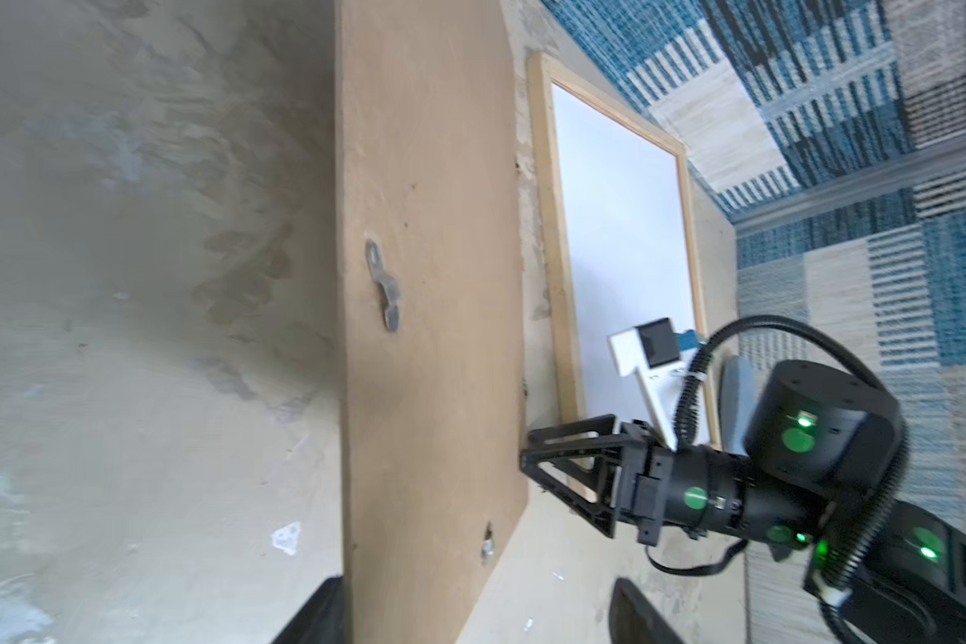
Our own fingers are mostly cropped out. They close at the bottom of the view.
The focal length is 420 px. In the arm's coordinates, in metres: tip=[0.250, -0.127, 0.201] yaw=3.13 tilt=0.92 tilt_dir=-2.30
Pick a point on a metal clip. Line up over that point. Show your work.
Metal clip: at (384, 278)
Where the gripper would land: (410, 575)
Gap right in the image ≈ -0.017 m
Gap up in the image ≈ 0.072 m
Image right, in the arm's axes = (cos(yaw), sin(yaw)) = (cos(3.13), sin(3.13)) = (-1.000, 0.012)
Image up, in the arm's axes = (-sin(yaw), cos(yaw)) = (-0.012, -1.000)
Move = gap right × image right + gap up × image up = -0.017 × (-1.000, 0.012) + 0.072 × (-0.012, -1.000) = (0.016, -0.072) m
Goal = tip + move = (0.250, -0.127) + (0.016, -0.072) = (0.266, -0.199) m
Length of the move = √(0.016² + (-0.072)²) = 0.074 m
Lined up already (within 0.02 m)? 0.074 ≥ 0.02, so no
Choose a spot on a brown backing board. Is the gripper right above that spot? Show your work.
Brown backing board: at (425, 73)
Where the gripper would land: (410, 575)
Gap right in the image ≈ 0.005 m
Gap up in the image ≈ 0.155 m
Image right, in the arm's axes = (cos(yaw), sin(yaw)) = (cos(3.13), sin(3.13)) = (-1.000, 0.012)
Image up, in the arm's axes = (-sin(yaw), cos(yaw)) = (-0.012, -1.000)
Move = gap right × image right + gap up × image up = 0.005 × (-1.000, 0.012) + 0.155 × (-0.012, -1.000) = (-0.007, -0.155) m
Goal = tip + move = (0.250, -0.127) + (-0.007, -0.155) = (0.243, -0.282) m
Length of the move = √((-0.007)² + (-0.155)²) = 0.155 m
Lined up (within 0.02 m)? 0.155 ≥ 0.02, so no
